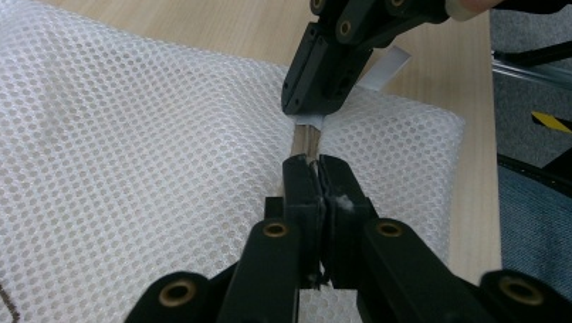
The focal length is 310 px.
> What's the camera depth reading for the spot at (477, 150), in m? Just the number.
0.155
> depth from camera for the brown stitching at pixel (6, 299)
(Unit: m) Just the number.
0.108
> What's the camera's distance to the spot at (264, 70), in m? Just the number.
0.155
> Of the spot at (375, 12) and the spot at (209, 48), which is a longer way from the camera?
spot at (209, 48)
> The spot at (382, 34) is how far from the camera, in m? Just the number.
0.102
> How far is the spot at (322, 255) from me, looking through this camera, in m? Just the number.
0.079
> From the camera's point of view, is the spot at (486, 101) more than 0.07 meters away?
Yes
